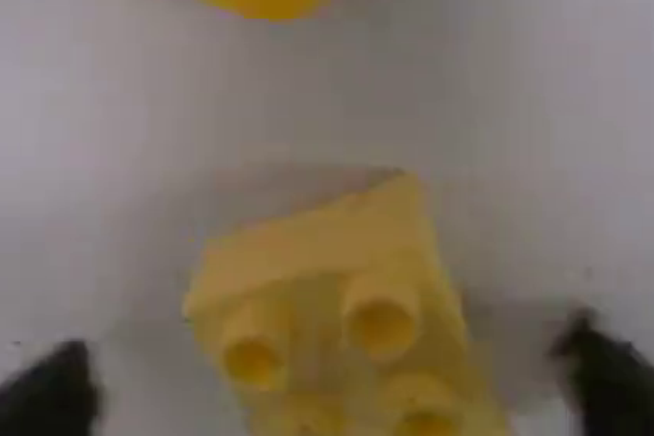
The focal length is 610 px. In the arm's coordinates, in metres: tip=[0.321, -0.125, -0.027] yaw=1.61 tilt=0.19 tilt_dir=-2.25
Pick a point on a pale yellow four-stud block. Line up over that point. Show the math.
Pale yellow four-stud block: at (345, 343)
Where the gripper would land: (334, 368)
Offset right in the image ≈ 0.005 m
Offset up in the image ≈ 0.018 m
Image right, in the arm's axes = (cos(yaw), sin(yaw)) = (cos(1.61), sin(1.61)) = (-0.039, 0.999)
Image up, in the arm's axes = (-sin(yaw), cos(yaw)) = (-0.999, -0.039)
Move = offset right × image right + offset up × image up = 0.005 × (-0.039, 0.999) + 0.018 × (-0.999, -0.039) = (-0.018, 0.004) m
New position = tip + move = (0.321, -0.125) + (-0.018, 0.004) = (0.303, -0.121) m
Length of the move = √((-0.018)² + 0.004²) = 0.018 m
Already lined up (within 0.02 m)? 0.018 < 0.02, so yes
